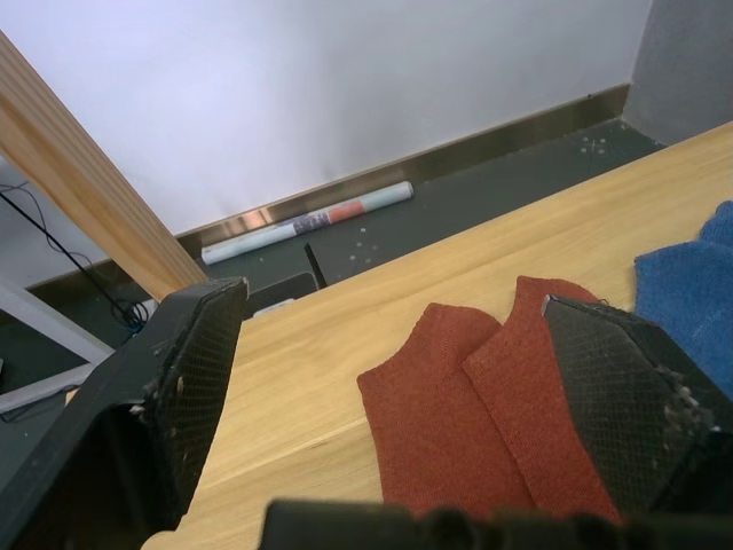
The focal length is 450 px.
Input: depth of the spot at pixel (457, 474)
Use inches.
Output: Close to 8.1in.
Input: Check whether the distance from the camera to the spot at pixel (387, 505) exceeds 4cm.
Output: yes
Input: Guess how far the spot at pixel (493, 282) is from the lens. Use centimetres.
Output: Approximately 27.6cm.
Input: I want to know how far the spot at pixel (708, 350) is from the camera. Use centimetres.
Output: Approximately 21.0cm.
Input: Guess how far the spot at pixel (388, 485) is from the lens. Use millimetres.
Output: I'd say 211mm.
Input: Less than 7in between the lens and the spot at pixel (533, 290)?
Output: no
